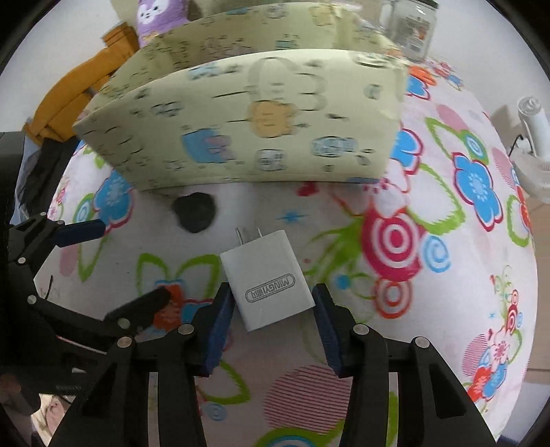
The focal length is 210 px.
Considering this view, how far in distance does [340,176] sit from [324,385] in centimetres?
13.3

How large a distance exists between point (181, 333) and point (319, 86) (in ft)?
0.363

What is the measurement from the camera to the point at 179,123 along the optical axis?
8.8cm

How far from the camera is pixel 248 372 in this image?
0.113 m

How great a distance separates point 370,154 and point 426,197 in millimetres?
75

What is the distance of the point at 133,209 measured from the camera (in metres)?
0.162

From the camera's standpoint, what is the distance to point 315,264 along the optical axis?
13.0 cm

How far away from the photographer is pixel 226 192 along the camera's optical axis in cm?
15.2

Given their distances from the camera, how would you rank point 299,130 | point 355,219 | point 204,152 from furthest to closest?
point 355,219, point 204,152, point 299,130

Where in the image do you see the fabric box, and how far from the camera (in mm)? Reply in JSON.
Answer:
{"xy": [240, 120], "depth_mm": 88}

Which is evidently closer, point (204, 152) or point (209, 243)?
point (204, 152)

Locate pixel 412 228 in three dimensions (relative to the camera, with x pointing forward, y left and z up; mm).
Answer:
(128, -99, 5)

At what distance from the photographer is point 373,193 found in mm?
139

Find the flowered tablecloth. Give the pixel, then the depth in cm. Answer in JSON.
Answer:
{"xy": [429, 240], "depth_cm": 12.3}

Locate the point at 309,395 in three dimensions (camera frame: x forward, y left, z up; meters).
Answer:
(0.104, -0.023, -0.101)

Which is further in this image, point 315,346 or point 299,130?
point 315,346

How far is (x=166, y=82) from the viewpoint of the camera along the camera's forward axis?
2.52 inches

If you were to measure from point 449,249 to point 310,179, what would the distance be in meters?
0.119

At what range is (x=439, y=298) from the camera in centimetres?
11.0
